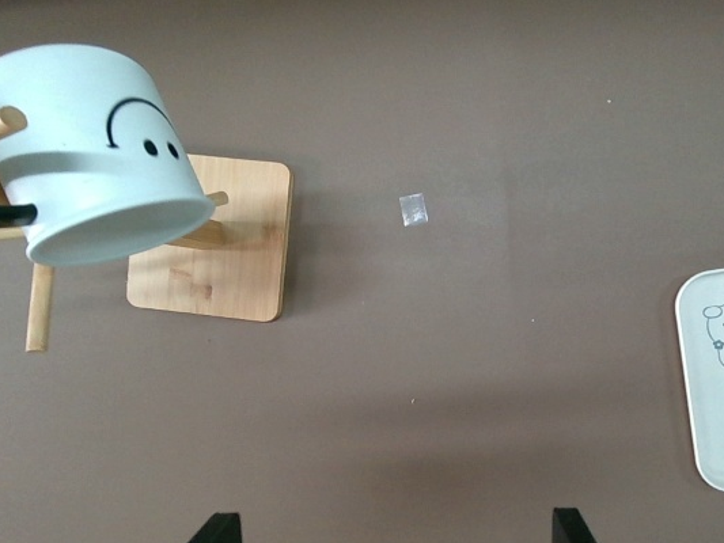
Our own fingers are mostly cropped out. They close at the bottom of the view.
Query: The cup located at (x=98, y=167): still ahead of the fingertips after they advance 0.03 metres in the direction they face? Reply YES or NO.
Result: YES
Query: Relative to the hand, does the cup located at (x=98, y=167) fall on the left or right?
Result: Left
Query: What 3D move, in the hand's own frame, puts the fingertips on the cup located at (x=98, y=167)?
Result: Left by 0.139 metres, up by 0.125 metres and forward by 0.079 metres
